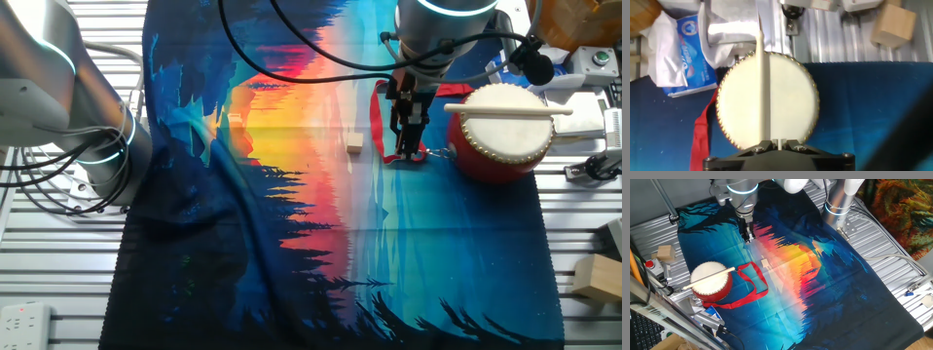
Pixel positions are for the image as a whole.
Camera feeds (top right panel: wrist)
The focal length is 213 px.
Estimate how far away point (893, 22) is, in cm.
42.6
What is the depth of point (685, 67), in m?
0.39
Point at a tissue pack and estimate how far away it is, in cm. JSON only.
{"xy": [683, 52], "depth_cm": 39.6}
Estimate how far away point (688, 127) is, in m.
0.42
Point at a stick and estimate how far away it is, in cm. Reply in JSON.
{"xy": [760, 90], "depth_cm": 32.7}
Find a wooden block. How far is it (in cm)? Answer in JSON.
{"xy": [893, 24], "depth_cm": 42.6}
